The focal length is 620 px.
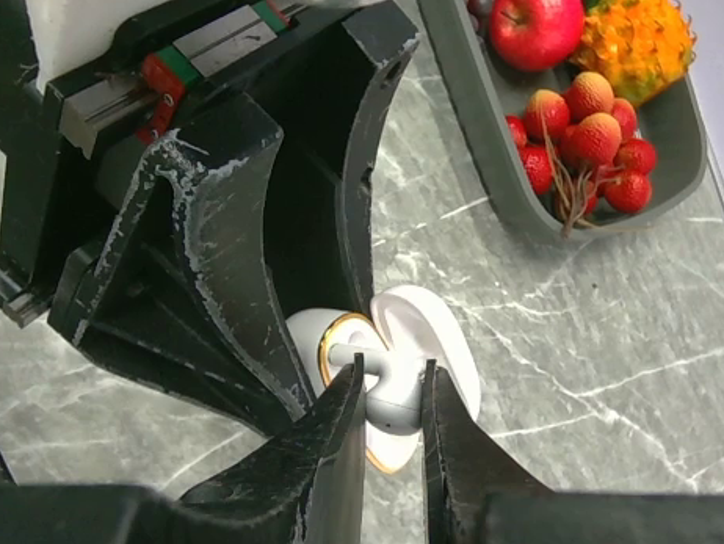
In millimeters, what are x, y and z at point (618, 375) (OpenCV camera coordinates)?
(244, 98, 563)

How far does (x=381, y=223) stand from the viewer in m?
0.471

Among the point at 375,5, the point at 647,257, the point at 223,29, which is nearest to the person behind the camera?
the point at 223,29

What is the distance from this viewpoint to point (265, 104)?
13.6cm

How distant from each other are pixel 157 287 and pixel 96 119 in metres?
0.064

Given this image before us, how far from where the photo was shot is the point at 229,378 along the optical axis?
0.169 metres

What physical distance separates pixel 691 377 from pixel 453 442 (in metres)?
0.621

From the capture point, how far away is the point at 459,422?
103 millimetres

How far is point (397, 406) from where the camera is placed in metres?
0.135

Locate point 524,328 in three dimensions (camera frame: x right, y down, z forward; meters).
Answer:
(0.140, 0.048, 0.519)

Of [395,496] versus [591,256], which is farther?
[591,256]

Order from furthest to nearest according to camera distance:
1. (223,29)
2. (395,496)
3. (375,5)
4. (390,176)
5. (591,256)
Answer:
(591,256) → (390,176) → (395,496) → (375,5) → (223,29)

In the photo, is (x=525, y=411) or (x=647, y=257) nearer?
(x=525, y=411)

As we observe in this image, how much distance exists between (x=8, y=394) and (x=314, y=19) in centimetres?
31.2

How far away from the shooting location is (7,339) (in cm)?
35.3

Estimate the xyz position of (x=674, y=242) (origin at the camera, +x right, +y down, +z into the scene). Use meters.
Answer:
(0.332, -0.032, 0.628)

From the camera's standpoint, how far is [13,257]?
15.1cm

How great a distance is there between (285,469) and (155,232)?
0.200 ft

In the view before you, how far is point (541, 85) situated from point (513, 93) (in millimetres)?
33

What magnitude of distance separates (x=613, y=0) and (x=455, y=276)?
0.904ft

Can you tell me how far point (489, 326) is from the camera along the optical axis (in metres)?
0.502

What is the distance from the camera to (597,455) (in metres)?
0.537

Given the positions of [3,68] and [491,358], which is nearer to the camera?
[3,68]
